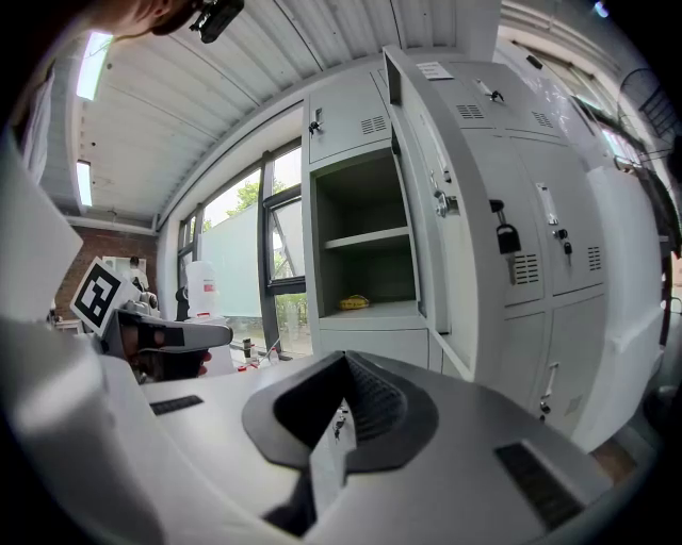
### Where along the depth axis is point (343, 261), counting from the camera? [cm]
59.6 cm

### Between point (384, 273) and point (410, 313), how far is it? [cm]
40.9 cm

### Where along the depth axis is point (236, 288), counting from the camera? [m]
1.659 m

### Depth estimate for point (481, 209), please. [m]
0.083 m

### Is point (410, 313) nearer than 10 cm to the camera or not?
No

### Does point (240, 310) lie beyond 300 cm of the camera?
No

